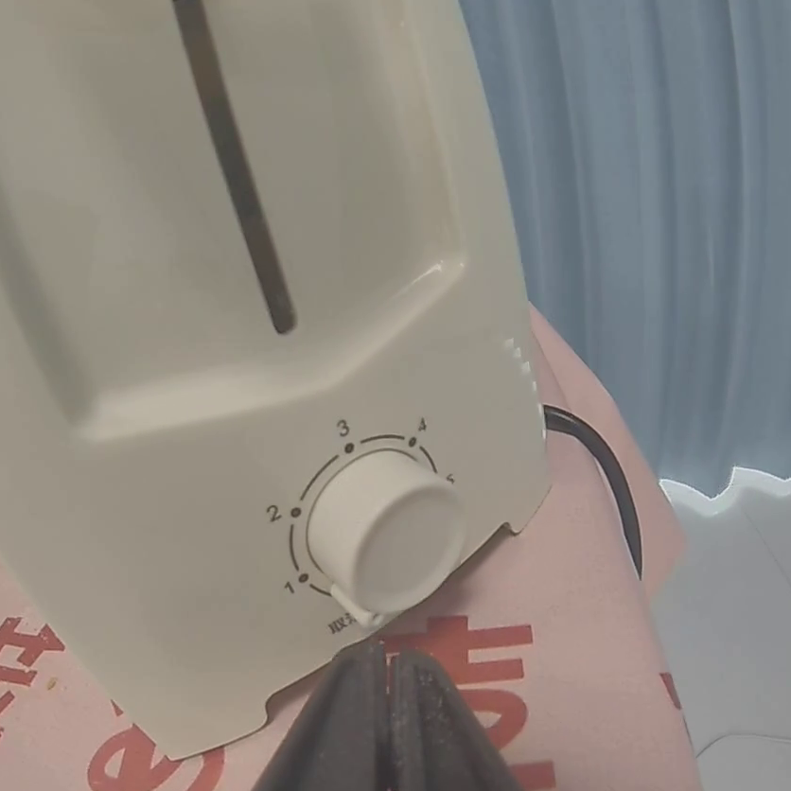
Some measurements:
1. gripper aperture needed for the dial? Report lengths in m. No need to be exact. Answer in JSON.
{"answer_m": 0.03}
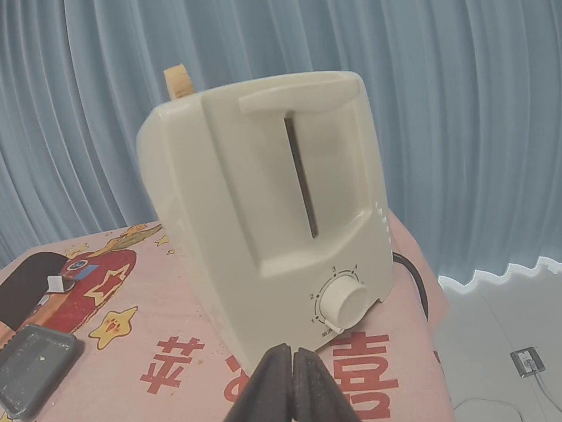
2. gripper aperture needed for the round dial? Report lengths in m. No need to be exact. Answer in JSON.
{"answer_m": 0.03}
